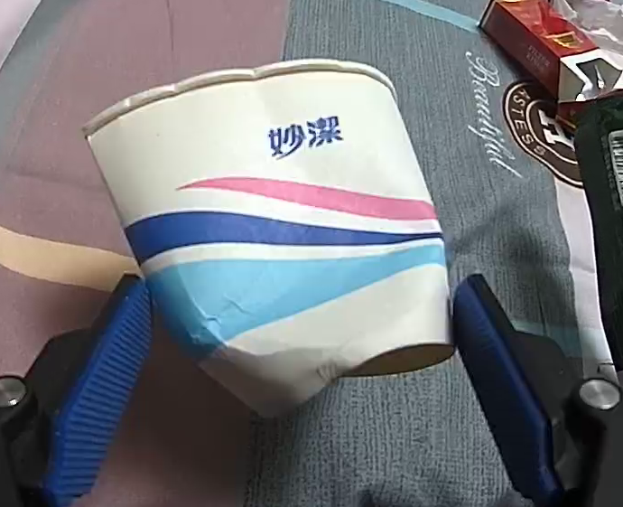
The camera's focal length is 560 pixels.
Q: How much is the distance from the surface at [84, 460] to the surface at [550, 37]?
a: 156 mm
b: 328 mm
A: b: 328 mm
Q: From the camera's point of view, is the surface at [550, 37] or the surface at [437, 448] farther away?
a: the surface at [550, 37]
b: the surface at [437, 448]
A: a: the surface at [550, 37]
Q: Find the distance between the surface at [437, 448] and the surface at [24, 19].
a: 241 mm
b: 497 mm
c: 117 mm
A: a: 241 mm
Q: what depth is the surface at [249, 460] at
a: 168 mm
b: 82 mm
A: a: 168 mm
